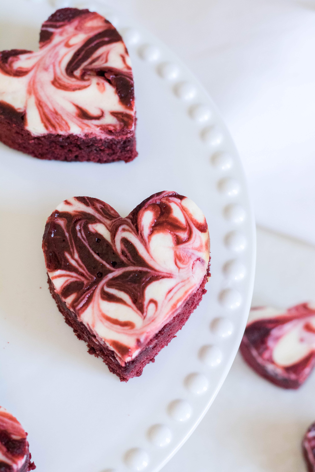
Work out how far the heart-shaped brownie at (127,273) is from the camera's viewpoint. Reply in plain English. Maybe 26.5 cm.
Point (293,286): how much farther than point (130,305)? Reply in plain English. I'd say 9.6 cm.
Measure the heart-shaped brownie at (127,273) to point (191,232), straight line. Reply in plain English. My estimate is 3.0 cm.
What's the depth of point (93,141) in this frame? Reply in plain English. 29.5 cm.
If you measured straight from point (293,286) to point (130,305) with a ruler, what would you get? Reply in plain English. They're about 12.4 cm apart.
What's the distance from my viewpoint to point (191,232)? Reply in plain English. Close to 27.2 cm.
